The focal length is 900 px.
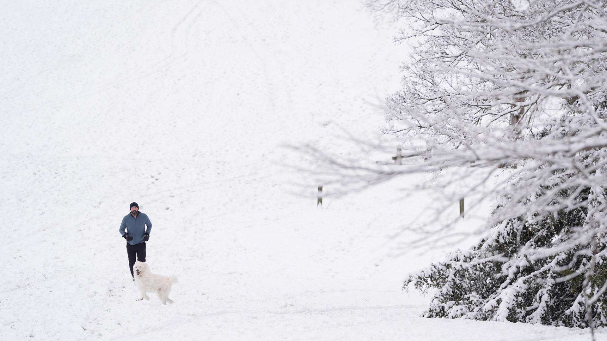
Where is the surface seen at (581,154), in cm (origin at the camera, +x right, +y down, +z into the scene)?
(278, -16, 905)

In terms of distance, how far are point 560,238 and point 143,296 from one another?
8.65m

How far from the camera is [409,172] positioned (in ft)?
19.0

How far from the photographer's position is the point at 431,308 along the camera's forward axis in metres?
13.9

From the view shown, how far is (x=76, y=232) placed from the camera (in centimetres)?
2781

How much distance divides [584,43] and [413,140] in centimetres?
3156

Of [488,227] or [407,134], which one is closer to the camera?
[488,227]

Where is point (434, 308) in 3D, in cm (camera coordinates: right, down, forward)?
(201, 210, 1381)

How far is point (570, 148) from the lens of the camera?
5.17 metres

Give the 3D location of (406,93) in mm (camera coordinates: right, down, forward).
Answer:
(1728, -1297, 15234)

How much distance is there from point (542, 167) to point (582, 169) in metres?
2.48

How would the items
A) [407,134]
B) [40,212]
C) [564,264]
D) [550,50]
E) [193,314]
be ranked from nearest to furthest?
[550,50]
[564,264]
[193,314]
[407,134]
[40,212]

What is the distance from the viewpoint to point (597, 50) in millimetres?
6160

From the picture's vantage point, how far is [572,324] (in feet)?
37.1

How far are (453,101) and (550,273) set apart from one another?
2.74 m

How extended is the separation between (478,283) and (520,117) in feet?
12.6

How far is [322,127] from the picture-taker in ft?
138

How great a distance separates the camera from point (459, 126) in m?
5.37

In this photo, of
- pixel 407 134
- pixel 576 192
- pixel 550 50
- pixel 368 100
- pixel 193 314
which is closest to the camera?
pixel 576 192

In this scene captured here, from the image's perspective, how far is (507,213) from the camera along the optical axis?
5805 mm

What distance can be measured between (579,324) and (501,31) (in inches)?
147

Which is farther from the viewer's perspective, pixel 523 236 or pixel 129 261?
pixel 129 261
